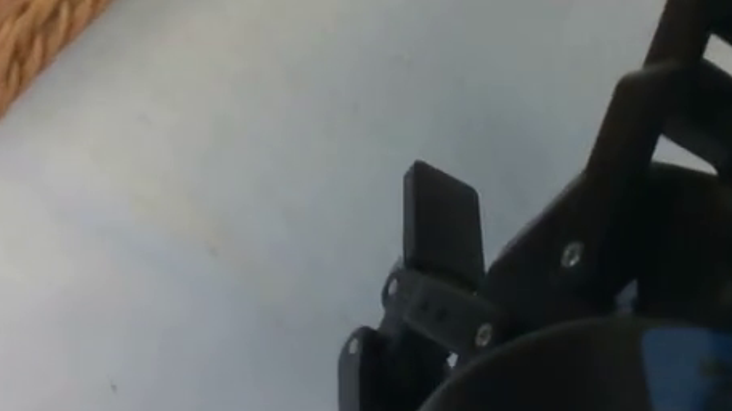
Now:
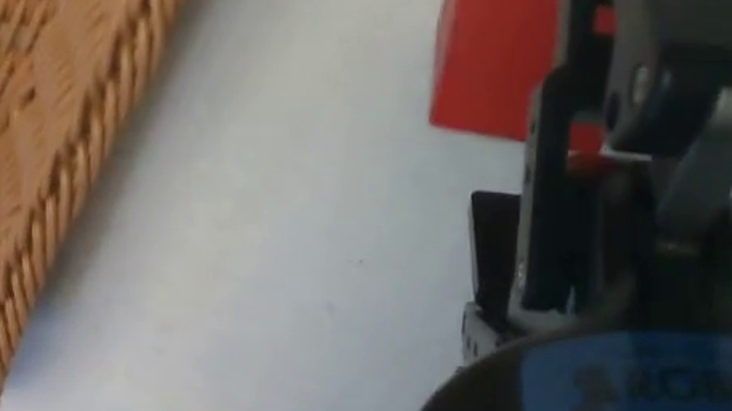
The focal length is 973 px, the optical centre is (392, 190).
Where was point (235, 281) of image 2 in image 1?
[271, 56]
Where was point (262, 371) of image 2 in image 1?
[250, 169]
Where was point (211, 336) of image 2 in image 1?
[213, 116]
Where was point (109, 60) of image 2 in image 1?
out of view
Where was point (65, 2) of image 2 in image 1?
out of view
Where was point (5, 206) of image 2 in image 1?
out of view
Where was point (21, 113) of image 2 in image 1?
out of view
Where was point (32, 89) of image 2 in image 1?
out of view
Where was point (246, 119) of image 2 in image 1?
out of view
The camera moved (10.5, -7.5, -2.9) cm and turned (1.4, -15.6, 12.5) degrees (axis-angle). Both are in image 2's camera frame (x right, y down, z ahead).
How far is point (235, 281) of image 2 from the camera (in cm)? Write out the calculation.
Match in image 1: (271, 56)
Lens distortion: small
Without the rotation = (271, 56) rotated by (-1.4, 15.6, -12.5) degrees = (512, 80)
Shift in x = 512 - 235 = 277 px
Pixels from centre = 512 - 392 = 120 px
Depth = (focal length × move right - pixels from centre × move ahead) / shift = (973 × 10.5 - 120 × (-2.9)) / 277 = (10216.5 - (-348)) / 277 = 10564.5 / 277 = 38.1 cm
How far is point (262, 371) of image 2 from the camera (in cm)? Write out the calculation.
Match in image 1: (250, 169)
Lens distortion: small
Without the rotation = (250, 169) rotated by (-1.4, 15.6, -12.5) degrees = (516, 195)
Shift in x = 516 - 262 = 254 px
Pixels from centre = 516 - 392 = 124 px
Depth = (focal length × move right - pixels from centre × move ahead) / shift = (973 × 10.5 - 124 × (-2.9)) / 254 = (10216.5 - (-359.6)) / 254 = 10576.1 / 254 = 41.6 cm
